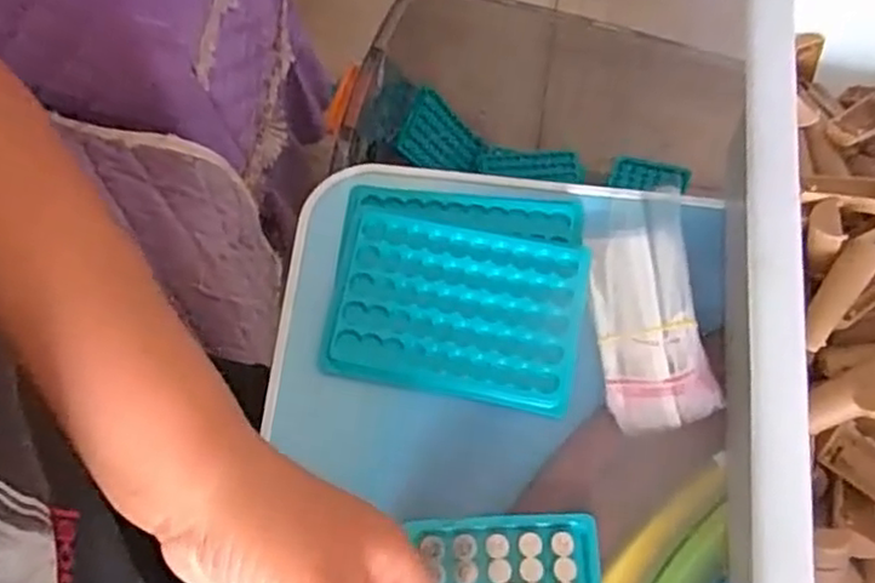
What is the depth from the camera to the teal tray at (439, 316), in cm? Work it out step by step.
Edges: (335, 269), (586, 314)
Physical size across the view ≈ 13.5 cm
Apparent size = √((586 − 335)² + (314 − 269)²) = 255 px
Focal length ≈ 750 px
Depth = focal length × physical size ÷ apparent size = 750 × 13.5 ÷ 255 = 39.7 cm
